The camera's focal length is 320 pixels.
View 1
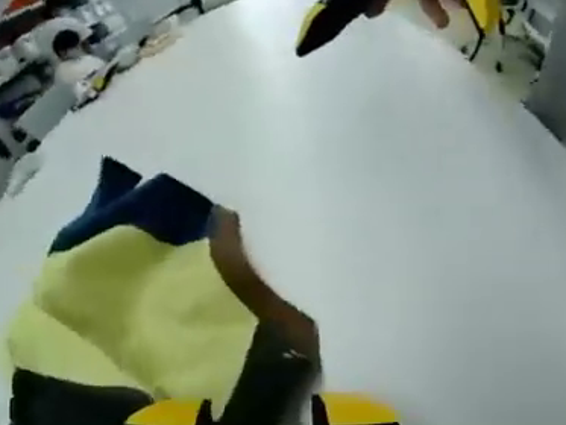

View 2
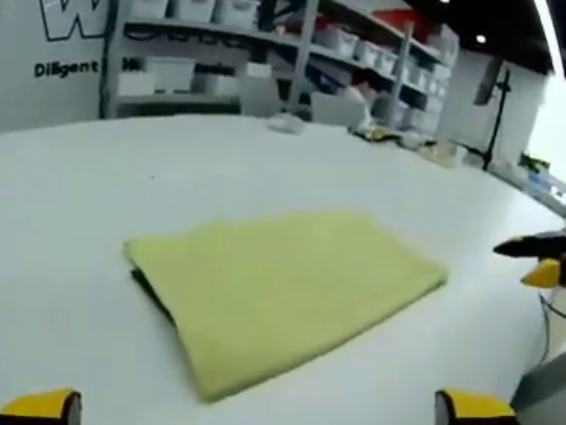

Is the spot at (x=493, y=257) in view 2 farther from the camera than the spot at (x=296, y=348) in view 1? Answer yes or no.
yes
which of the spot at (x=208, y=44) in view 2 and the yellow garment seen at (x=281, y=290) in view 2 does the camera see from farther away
the spot at (x=208, y=44) in view 2
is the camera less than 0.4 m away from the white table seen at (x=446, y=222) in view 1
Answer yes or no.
yes
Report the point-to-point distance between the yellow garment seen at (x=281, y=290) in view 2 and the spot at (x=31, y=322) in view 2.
approx. 0.244 m
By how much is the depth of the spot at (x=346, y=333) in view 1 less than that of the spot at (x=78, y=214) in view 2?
0.212 m
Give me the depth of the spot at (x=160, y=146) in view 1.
approx. 0.402 m
